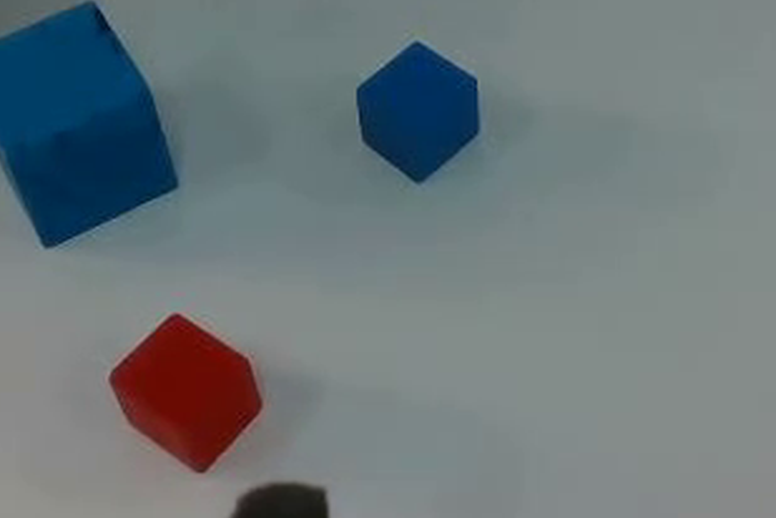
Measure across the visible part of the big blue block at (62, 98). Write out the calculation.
True size ≈ 6.8 cm
Endpoints: (28, 26), (117, 215)
Apparent size = sqrt((117 - 28)^2 + (215 - 26)^2) = 209 px
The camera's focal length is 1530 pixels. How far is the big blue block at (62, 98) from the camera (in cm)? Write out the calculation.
Distance = focal length * true size / apparent size = 1530 * 6.8 / 209 = 49.8 cm
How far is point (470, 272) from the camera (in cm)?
48.3
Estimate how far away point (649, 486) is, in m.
0.430
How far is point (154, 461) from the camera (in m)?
0.449
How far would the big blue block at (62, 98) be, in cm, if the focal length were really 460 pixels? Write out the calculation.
Distance = focal length * true size / apparent size = 460 * 6.8 / 209 = 15.0 cm
